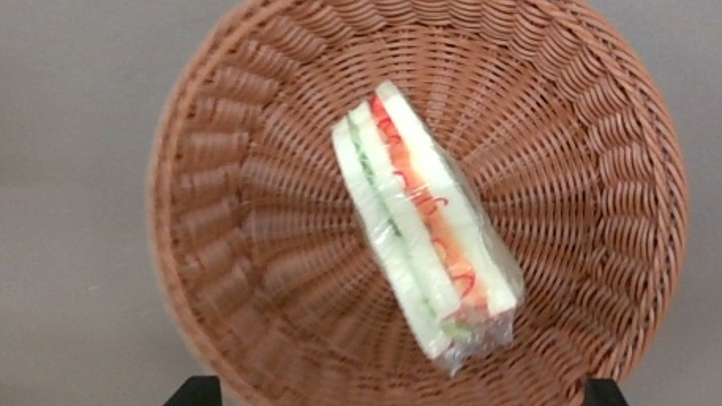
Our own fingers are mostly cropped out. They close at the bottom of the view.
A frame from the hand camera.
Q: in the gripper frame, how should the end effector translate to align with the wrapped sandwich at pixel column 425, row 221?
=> Right by 0.0cm / up by 1.7cm.
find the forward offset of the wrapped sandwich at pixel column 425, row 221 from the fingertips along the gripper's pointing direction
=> Approximately 12.8cm.
